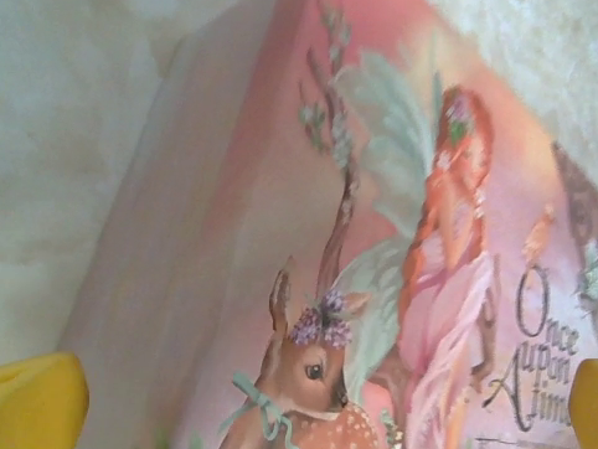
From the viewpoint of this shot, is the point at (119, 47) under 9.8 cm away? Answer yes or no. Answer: No
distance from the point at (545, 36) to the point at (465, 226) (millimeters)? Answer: 331
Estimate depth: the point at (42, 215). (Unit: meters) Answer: 0.154
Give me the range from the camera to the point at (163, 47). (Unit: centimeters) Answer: 18.0
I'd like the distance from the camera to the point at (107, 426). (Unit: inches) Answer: 4.2
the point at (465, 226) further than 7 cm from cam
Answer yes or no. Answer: Yes
